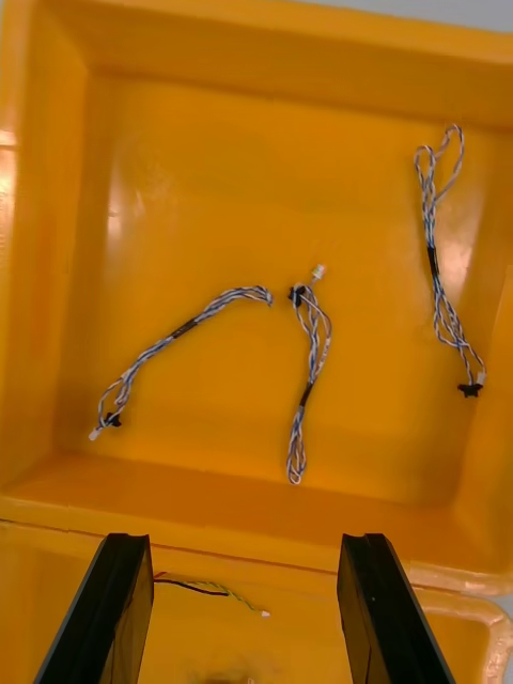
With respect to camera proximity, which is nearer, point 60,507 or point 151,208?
point 60,507

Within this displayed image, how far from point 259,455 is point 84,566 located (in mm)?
162

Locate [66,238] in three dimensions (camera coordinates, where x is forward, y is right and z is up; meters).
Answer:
(0.286, -0.123, 0.070)

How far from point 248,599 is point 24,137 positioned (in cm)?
34.6

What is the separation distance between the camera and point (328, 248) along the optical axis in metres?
0.290

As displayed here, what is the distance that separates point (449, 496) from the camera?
0.312 meters

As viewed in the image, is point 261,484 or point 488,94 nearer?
point 488,94

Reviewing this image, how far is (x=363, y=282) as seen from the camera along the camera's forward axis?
0.960 feet

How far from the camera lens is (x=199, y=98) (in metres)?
0.282

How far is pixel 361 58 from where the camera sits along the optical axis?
0.757 ft

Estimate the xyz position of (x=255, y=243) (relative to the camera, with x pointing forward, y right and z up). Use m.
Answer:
(0.291, 0.006, 0.068)

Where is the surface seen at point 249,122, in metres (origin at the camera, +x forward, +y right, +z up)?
(0.282, 0.001, 0.148)

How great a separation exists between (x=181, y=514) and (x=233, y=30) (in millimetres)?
279

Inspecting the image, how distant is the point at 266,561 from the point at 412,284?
0.669 ft

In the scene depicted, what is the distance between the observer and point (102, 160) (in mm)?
287

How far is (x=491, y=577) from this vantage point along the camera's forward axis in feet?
0.820

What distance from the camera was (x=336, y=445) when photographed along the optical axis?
1.010ft

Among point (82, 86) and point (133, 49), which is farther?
point (82, 86)

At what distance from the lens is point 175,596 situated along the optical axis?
0.323 meters

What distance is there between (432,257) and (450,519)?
188mm

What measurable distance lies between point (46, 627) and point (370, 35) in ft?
1.507
